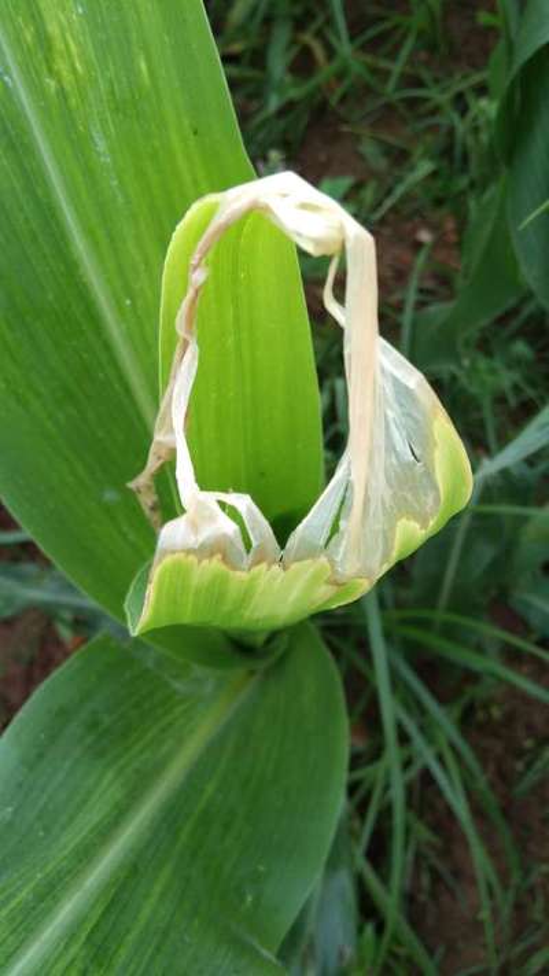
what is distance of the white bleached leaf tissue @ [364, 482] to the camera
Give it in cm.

approx. 41.3 centimetres

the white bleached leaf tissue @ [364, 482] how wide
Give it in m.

approx. 0.083 metres

